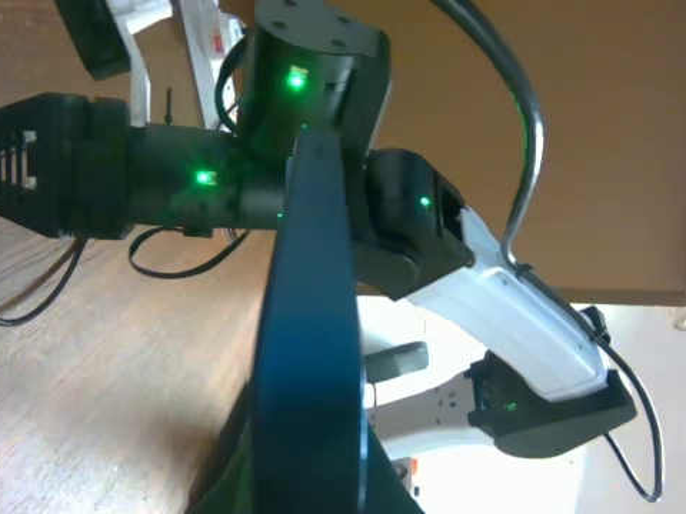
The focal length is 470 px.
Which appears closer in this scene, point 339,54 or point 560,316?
point 339,54

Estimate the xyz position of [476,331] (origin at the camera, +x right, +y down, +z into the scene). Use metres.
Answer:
(0.091, 0.052, 0.323)

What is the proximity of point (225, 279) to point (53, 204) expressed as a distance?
1.325 ft

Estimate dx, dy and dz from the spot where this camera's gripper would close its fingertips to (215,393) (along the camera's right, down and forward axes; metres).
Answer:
(-0.156, 0.137, 0.478)

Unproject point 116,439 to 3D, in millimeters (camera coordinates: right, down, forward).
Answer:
(-196, 157, 389)

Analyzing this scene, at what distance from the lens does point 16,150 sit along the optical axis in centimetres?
20.7

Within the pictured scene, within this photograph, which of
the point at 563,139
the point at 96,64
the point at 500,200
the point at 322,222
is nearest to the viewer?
the point at 322,222

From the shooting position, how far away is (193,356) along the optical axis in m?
0.52

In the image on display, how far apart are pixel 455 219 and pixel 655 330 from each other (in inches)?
108.90

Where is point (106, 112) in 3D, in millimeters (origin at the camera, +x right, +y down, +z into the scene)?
(-111, -68, 212)

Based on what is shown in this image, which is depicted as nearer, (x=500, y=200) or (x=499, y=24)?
(x=499, y=24)

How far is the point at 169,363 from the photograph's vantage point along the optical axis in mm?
472

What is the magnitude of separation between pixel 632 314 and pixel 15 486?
282.5 centimetres

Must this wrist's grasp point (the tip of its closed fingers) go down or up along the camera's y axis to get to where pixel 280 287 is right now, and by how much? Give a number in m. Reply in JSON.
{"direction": "up", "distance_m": 0.029}

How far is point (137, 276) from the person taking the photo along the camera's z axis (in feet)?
1.39

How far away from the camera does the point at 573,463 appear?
2914 millimetres

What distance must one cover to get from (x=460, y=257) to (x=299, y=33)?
151 millimetres

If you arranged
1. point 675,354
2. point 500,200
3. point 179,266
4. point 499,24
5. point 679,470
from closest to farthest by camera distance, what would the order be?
point 179,266
point 499,24
point 500,200
point 675,354
point 679,470

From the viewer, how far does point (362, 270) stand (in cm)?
25.9

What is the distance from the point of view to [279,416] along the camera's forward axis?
0.06 meters

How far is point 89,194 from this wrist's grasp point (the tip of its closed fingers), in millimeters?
176

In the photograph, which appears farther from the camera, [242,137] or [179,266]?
[179,266]

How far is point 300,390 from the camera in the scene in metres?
0.07

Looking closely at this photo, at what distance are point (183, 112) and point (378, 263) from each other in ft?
1.19

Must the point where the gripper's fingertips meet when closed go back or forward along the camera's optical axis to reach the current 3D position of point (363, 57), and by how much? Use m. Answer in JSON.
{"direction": "forward", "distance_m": 0.117}

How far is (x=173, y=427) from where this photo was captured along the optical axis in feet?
1.57

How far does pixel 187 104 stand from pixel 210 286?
0.22 meters
